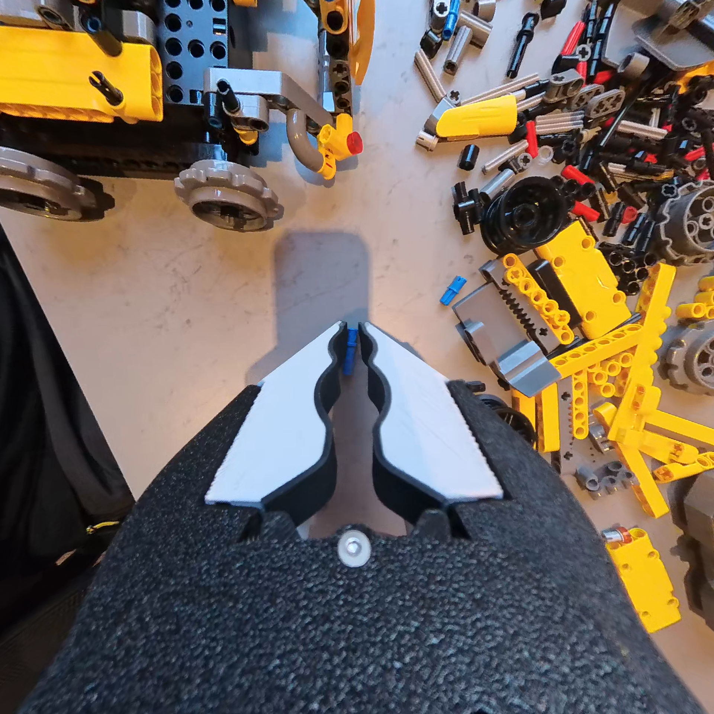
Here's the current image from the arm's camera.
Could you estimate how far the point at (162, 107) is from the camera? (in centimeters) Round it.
About 11 centimetres.

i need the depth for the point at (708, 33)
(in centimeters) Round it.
About 14 centimetres.

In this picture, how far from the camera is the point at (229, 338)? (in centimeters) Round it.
About 15 centimetres.

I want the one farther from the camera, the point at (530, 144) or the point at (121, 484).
The point at (121, 484).

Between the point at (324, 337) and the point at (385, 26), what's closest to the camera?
The point at (324, 337).

